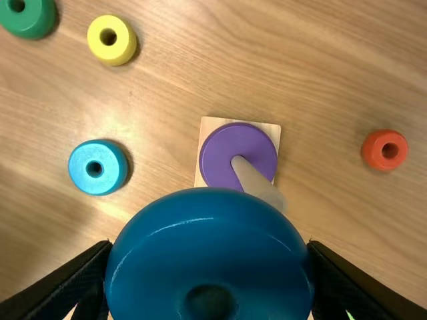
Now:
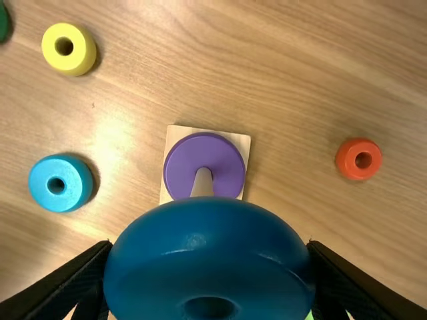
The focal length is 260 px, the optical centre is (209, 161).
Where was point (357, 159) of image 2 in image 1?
[383, 149]
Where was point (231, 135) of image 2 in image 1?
[262, 124]
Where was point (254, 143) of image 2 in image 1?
[283, 132]
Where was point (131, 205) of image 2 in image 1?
[163, 190]
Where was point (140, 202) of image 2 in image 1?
[172, 188]
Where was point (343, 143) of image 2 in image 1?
[369, 135]
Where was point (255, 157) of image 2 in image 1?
[284, 146]
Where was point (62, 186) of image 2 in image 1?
[99, 170]
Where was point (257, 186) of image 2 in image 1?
[285, 175]
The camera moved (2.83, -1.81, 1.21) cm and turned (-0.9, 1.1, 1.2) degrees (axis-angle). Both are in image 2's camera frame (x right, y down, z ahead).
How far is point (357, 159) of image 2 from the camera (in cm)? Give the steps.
Same point in image 1: (383, 149)
Lens distortion: small
With the camera's turn undone = (383, 149) rotated by (0.9, -1.1, -1.2) degrees = (376, 142)
Disparity in x = 376 - 357 = 19 px
Pixels from centre = 376 - 209 = 167 px
Depth = (focal length × move right - pixels from centre × move ahead) / disparity = (260 × 2.83 - 167 × 1.21) / 19 = (735.8 - 202.07) / 19 = 533.73 / 19 = 28.1 cm
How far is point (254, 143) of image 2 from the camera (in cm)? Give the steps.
Same point in image 1: (283, 132)
Lens distortion: small
With the camera's turn undone = (283, 132) rotated by (0.9, -1.1, -1.2) degrees = (277, 127)
Disparity in x = 277 - 254 = 23 px
Pixels from centre = 277 - 209 = 68 px
Depth = (focal length × move right - pixels from centre × move ahead) / disparity = (260 × 2.83 - 68 × 1.21) / 23 = (735.8 - 82.28) / 23 = 653.52 / 23 = 28.4 cm
